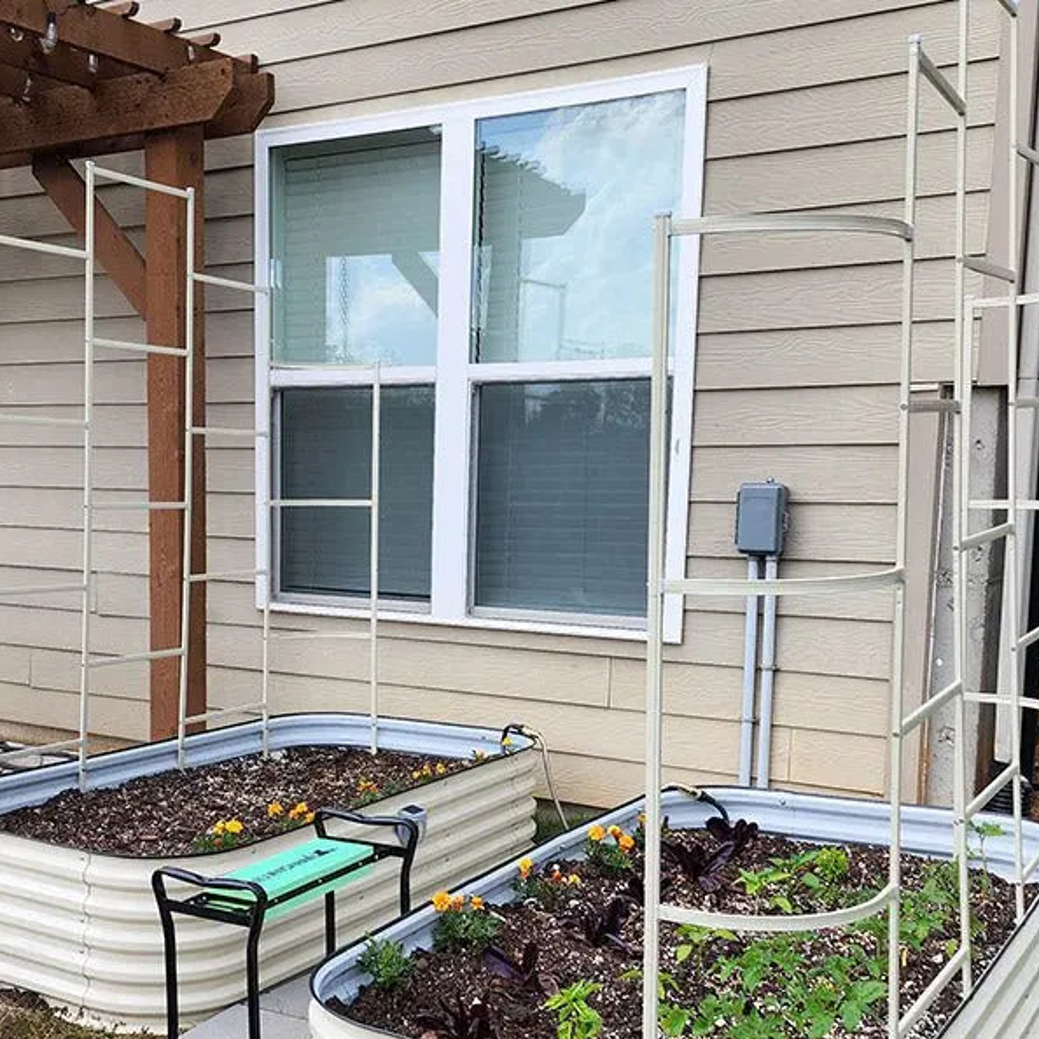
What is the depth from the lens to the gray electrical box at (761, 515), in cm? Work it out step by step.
Opposite edges: (761, 482), (761, 560)
Physical size across the view ≈ 25.3 cm
Size in pixels = 560 − 482 = 78 px
Focal length ≈ 1350 px
Depth = focal length × physical size ÷ size in pixels = 1350 × 25.3 ÷ 78 = 437.9 cm
